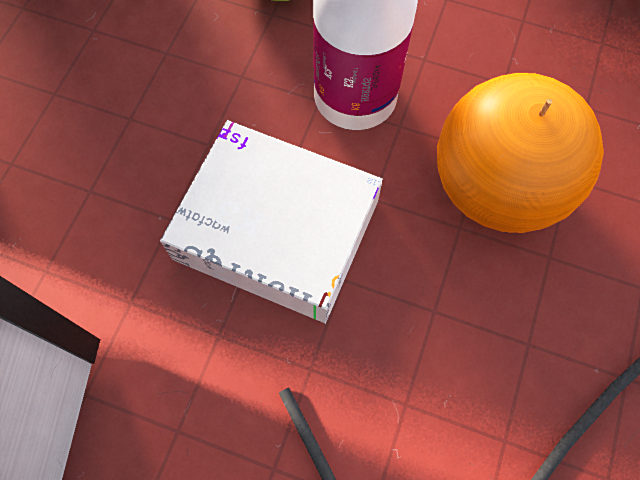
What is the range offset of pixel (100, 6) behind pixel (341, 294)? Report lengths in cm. 6.7 centimeters
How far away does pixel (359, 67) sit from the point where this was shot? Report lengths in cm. 30.2 centimeters
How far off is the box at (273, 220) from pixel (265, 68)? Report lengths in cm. 11.6 centimeters
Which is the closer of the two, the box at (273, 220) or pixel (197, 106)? The box at (273, 220)
